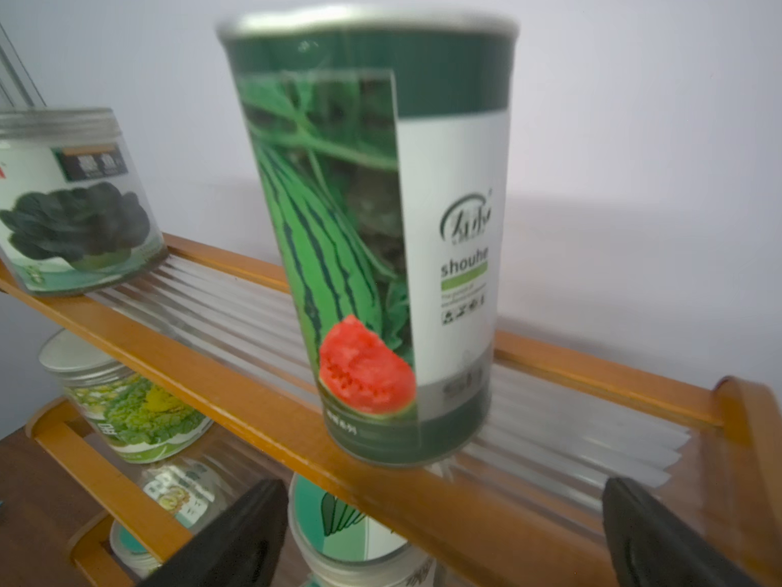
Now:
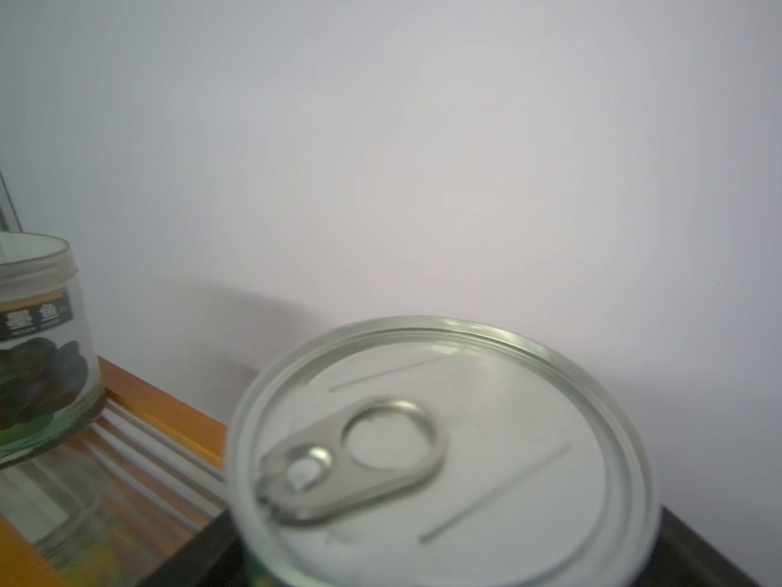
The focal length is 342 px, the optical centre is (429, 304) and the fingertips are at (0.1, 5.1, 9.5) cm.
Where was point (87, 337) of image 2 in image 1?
[142, 193]
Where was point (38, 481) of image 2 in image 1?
[137, 300]
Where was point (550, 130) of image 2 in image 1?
out of view
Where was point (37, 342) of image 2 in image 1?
[106, 186]
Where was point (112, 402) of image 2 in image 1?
[174, 255]
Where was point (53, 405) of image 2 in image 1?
[128, 242]
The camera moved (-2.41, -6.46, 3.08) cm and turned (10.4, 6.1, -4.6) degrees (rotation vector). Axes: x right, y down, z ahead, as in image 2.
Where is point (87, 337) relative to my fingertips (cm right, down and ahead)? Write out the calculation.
Same point in image 1: (142, 193)
Lens distortion: small, but non-square pixels can throw off triangulation
Depth by eye ≈ 19.6 cm
Right of the camera ≈ -19.8 cm
Down from the camera ≈ 1.8 cm
Offset = (right, down, depth) − fingertips = (-19.8, 1.8, 19.6) − (0.1, 5.1, 9.5) = (-19.9, -3.3, 10.1) cm
Between the fingers? no
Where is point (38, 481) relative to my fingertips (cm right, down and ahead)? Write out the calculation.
Same point in image 1: (137, 300)
Lens distortion: small, but non-square pixels can throw off triangulation
Depth by eye ≈ 16.8 cm
Right of the camera ≈ -19.3 cm
Down from the camera ≈ 8.1 cm
Offset = (right, down, depth) − fingertips = (-19.3, 8.1, 16.8) − (0.1, 5.1, 9.5) = (-19.4, 3.0, 7.3) cm
Between the fingers? no
